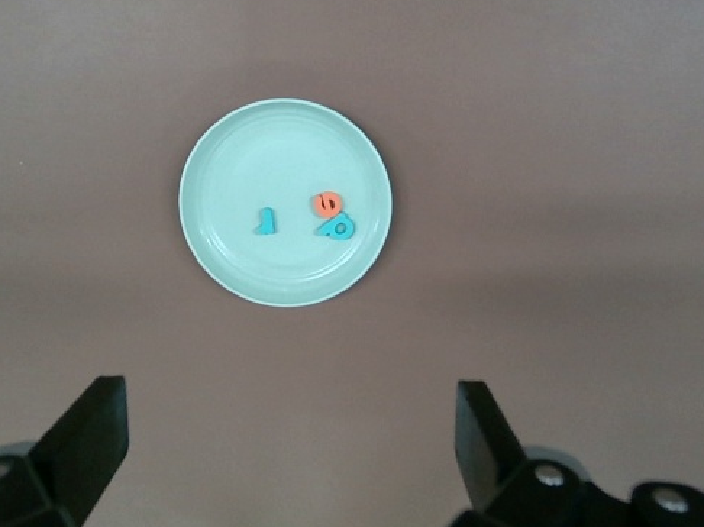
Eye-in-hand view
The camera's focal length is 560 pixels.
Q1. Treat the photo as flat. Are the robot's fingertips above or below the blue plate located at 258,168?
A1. Below

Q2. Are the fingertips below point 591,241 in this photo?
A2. Yes

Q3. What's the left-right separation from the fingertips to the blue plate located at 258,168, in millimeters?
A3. Left by 58 millimeters

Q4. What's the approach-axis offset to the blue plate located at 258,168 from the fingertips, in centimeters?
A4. 38 centimeters

